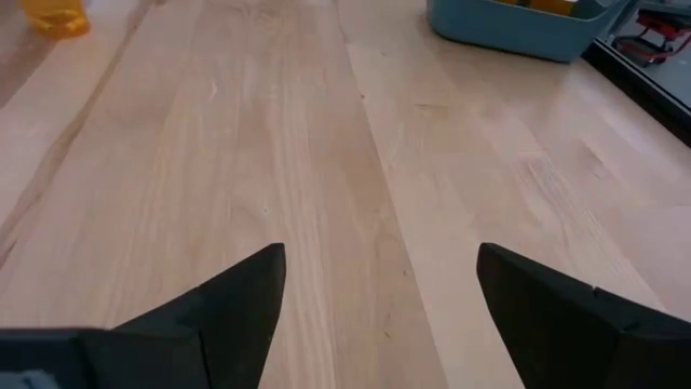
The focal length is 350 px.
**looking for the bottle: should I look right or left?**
left

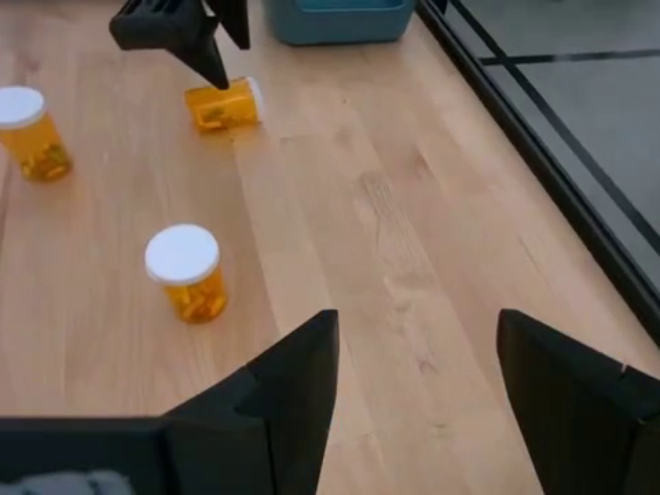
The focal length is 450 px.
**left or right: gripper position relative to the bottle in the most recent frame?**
right

